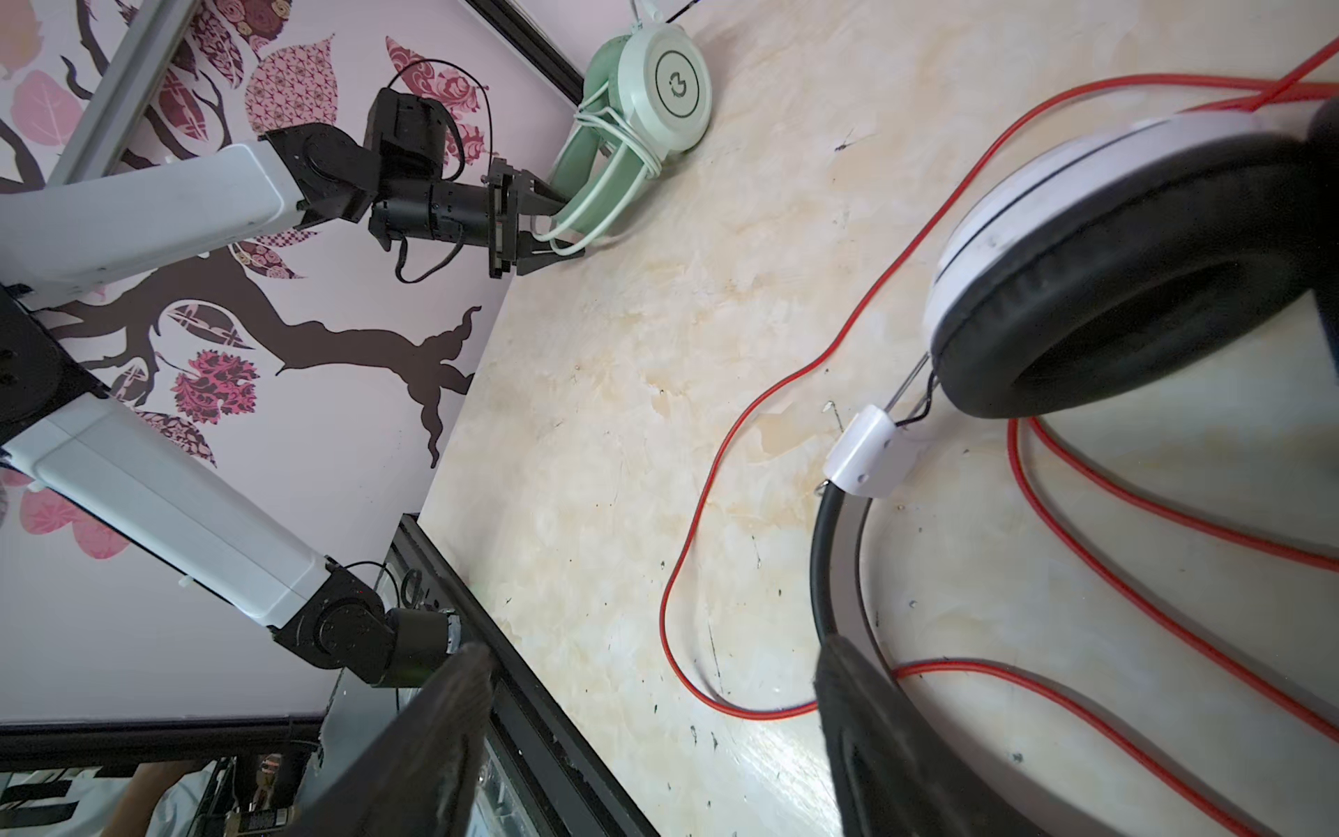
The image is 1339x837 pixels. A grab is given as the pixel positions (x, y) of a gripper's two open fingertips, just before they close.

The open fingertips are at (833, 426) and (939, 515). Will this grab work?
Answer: Yes

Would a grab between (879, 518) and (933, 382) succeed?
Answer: No

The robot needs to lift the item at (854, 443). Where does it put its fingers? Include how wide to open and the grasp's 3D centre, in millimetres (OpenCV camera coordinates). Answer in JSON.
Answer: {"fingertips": [[827, 491], [941, 429]], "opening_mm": 53, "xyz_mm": [100, 26, 203]}

